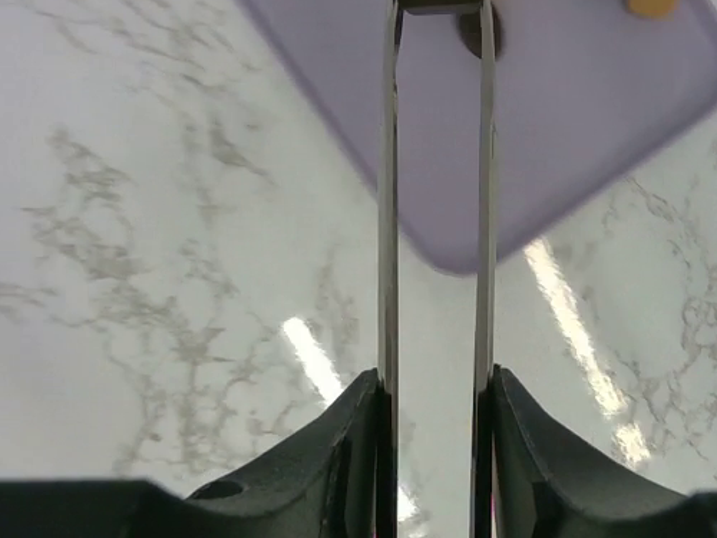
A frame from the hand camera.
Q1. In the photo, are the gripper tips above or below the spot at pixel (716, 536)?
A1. Above.

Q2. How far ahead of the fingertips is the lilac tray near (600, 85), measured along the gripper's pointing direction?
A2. Around 23.5 cm.

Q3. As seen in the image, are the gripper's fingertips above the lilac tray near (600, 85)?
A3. No.

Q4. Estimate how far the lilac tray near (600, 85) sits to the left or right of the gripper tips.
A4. 9.7 cm to the right.

